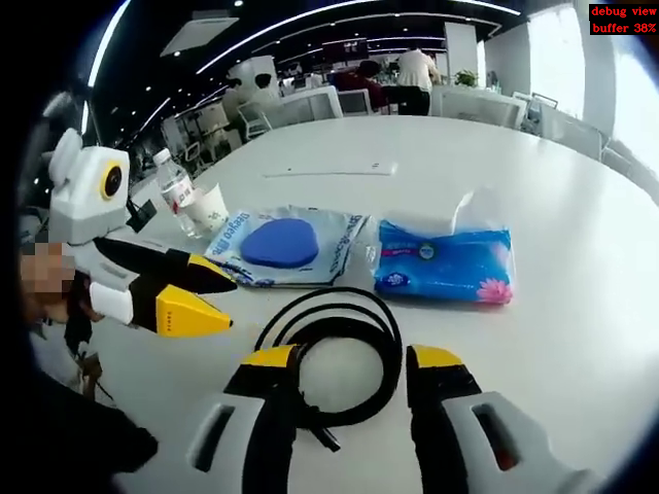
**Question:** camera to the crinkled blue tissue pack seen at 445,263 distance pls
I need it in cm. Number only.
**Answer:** 18.9

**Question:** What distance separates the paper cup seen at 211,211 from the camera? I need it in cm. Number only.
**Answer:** 28.7

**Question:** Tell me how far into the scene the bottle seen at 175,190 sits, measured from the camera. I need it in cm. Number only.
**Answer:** 27.1

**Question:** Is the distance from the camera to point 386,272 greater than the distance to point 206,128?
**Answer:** no

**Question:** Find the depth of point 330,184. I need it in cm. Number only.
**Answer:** 39.4

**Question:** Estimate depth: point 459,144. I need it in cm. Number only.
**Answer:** 48.6

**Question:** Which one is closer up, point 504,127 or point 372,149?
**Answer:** point 372,149

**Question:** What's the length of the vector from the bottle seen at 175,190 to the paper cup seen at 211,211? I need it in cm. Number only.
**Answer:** 8.9

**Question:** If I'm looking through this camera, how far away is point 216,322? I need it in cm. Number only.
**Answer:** 11.5

